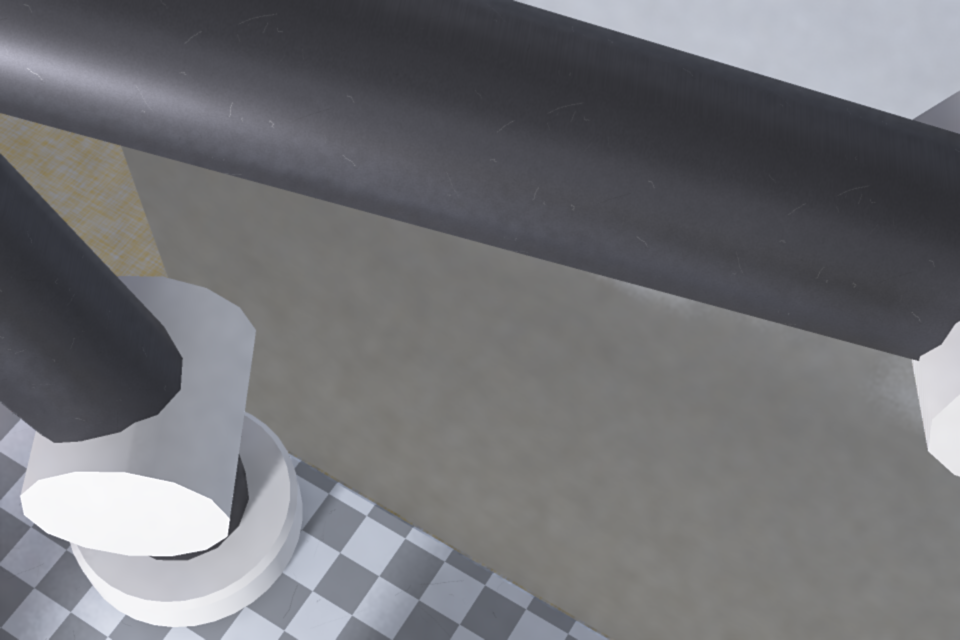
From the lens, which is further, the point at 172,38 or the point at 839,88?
the point at 839,88

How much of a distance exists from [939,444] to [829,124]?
0.12 m

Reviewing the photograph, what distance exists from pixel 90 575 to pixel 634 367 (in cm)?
56.7

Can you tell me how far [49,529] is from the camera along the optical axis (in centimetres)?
68.5

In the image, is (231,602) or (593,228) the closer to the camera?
(593,228)

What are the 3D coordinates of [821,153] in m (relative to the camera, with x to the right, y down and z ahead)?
(0.110, -0.054, 0.416)

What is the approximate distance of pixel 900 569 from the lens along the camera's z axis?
1.19 meters

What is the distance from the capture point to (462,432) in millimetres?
1495

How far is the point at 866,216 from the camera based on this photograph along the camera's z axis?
41.7cm

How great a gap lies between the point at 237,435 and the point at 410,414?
0.85 m

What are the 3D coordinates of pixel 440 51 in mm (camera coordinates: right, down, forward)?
(-12, -83, 398)

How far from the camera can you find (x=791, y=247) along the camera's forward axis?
1.372ft

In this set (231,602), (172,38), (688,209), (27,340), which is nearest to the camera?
(172,38)

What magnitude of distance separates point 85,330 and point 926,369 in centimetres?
36.5

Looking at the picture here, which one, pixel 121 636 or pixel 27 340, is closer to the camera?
pixel 27 340

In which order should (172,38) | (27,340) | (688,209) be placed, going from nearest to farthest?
(172,38) < (688,209) < (27,340)

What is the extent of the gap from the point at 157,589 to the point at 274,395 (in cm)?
99.7

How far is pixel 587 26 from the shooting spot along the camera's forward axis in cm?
42.7

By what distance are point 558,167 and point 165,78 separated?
4.86 inches

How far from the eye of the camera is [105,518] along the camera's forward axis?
67.1 cm

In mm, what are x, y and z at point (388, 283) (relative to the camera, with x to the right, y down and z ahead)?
(-94, -37, 1317)

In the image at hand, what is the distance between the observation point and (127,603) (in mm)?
753

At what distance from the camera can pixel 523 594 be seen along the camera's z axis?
0.79 m
